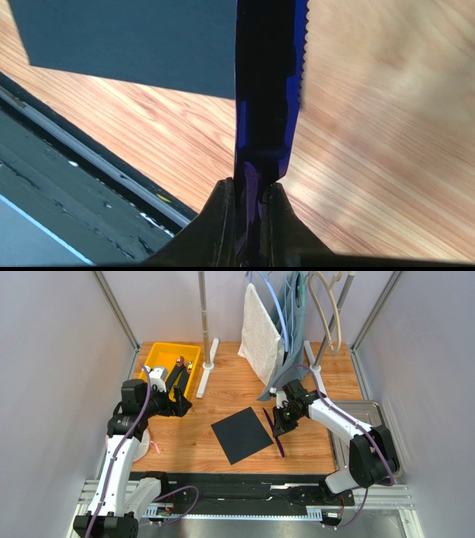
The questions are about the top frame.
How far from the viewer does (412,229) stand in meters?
0.211

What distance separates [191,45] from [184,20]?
0.013 meters

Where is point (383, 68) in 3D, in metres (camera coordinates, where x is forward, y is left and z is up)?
(0.175, -0.065, 0.029)

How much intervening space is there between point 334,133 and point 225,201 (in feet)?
0.331

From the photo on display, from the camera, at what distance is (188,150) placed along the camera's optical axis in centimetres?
25.7

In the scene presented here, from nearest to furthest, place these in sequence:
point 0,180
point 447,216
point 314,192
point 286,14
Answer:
point 286,14 → point 447,216 → point 314,192 → point 0,180

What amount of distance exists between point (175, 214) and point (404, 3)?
0.708ft

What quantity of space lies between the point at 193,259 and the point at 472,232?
0.176 meters

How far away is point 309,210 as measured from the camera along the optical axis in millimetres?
237

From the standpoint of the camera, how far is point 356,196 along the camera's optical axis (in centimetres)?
21.6

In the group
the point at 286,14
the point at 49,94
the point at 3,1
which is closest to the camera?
the point at 286,14

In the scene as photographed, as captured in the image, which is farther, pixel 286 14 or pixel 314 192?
pixel 314 192

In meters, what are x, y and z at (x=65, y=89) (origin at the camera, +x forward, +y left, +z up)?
(0.281, 0.121, 0.031)

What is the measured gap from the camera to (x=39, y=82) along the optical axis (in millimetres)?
290

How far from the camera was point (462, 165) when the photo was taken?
18.0 centimetres

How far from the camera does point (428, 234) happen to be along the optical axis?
208mm

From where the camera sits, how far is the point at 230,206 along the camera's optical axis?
115 millimetres

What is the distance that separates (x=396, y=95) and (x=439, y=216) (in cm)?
7.2

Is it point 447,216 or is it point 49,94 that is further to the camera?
point 49,94

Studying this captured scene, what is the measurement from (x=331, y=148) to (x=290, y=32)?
11.0 cm

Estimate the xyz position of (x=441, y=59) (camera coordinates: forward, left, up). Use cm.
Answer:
(16.2, -8.5, 3.1)

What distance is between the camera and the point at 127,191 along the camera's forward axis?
1.032ft

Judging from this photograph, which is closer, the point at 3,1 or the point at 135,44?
the point at 135,44
